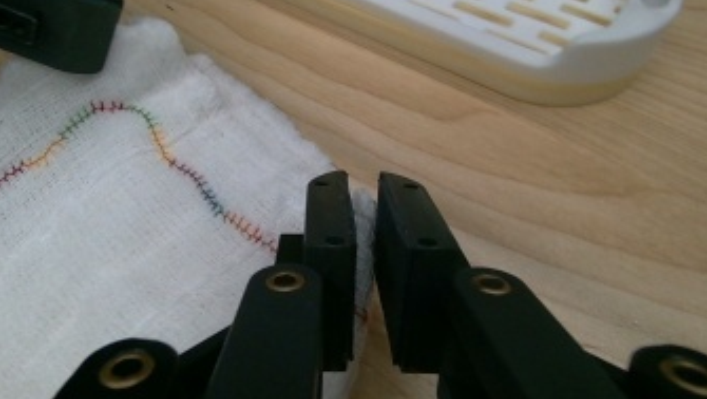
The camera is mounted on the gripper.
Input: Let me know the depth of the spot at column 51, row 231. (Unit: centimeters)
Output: 11.2 centimetres
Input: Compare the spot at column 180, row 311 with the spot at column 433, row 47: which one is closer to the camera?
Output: the spot at column 180, row 311
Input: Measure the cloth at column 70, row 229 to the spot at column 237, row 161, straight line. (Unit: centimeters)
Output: 4.6 centimetres
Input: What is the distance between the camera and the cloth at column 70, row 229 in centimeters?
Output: 11.2 centimetres
